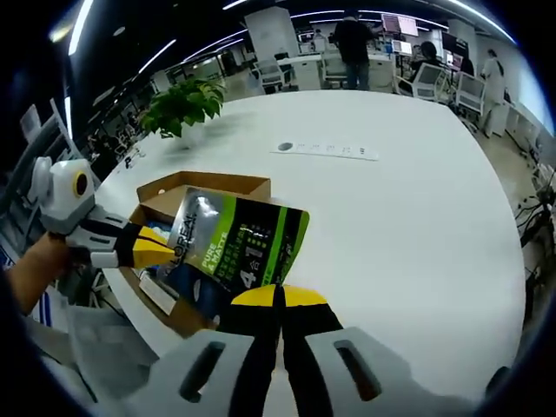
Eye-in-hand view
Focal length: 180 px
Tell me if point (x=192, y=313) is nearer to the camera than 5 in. no
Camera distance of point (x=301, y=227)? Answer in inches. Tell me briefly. The distance between the lens and point (x=301, y=227) is 5.0 in.
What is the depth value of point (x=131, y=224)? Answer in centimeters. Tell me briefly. From the lens, point (x=131, y=224) is about 16.4 cm away.
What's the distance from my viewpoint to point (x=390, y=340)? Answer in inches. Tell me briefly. Point (x=390, y=340) sits 6.3 in from the camera.
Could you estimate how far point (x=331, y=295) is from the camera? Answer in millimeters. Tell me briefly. Point (x=331, y=295) has a depth from the camera of 230 mm.
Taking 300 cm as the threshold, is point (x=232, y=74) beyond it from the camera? yes
